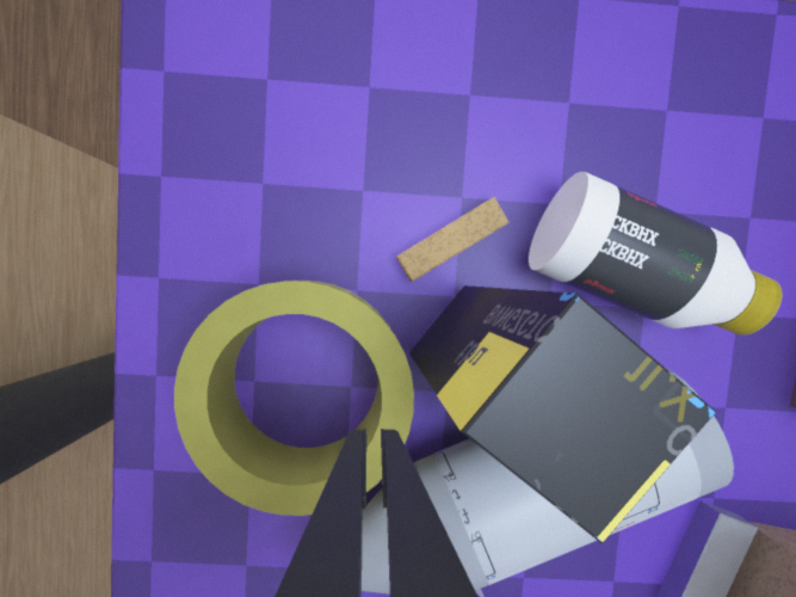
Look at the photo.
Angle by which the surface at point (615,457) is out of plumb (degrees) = 90°
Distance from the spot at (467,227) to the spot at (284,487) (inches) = 6.0 inches
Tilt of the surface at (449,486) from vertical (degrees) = 37°
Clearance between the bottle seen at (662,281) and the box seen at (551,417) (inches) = 0.9 inches
